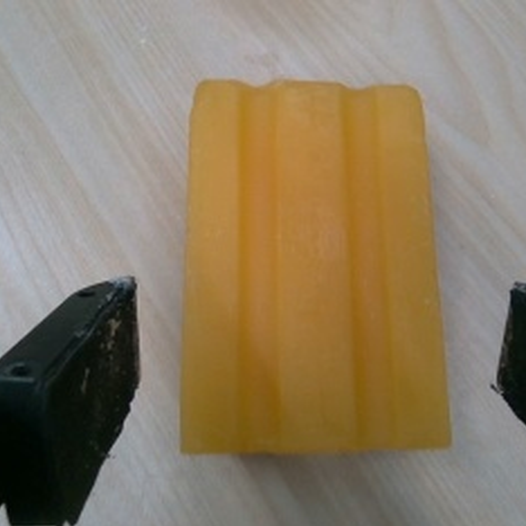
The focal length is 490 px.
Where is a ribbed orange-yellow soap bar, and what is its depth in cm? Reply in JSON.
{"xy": [313, 342], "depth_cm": 12.9}
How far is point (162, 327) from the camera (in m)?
0.159
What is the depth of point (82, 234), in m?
0.163
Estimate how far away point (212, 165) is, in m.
0.137
